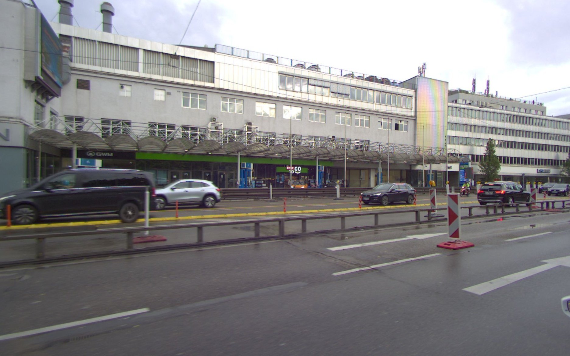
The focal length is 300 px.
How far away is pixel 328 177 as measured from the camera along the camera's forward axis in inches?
1782

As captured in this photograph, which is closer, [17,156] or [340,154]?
[17,156]

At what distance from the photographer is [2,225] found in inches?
367

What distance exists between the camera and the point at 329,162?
44.7 metres

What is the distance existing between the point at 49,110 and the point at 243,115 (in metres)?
20.3

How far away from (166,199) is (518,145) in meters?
85.0

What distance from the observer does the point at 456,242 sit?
23.3 feet

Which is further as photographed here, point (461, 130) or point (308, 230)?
point (461, 130)

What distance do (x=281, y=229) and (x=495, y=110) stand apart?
8504cm

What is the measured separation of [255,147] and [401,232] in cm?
2589

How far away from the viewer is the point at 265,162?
40.7m

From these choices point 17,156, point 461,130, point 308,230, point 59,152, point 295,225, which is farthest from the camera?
point 461,130

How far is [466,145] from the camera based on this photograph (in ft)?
214

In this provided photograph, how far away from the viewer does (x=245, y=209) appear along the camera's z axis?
590 inches

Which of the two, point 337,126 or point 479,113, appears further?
point 479,113

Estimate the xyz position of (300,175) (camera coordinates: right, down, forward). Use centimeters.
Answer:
(256, -40, 5012)

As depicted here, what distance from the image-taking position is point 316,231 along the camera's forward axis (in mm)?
8840

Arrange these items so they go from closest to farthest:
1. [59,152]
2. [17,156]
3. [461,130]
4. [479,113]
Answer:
[17,156]
[59,152]
[461,130]
[479,113]

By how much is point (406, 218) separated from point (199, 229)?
8666 millimetres

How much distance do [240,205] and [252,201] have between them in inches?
126

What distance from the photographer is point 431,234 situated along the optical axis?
8.40 metres

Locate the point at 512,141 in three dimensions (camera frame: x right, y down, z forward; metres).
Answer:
(54.88, -8.42, 72.59)

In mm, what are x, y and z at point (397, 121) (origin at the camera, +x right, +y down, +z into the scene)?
(19248, -9281, 51293)
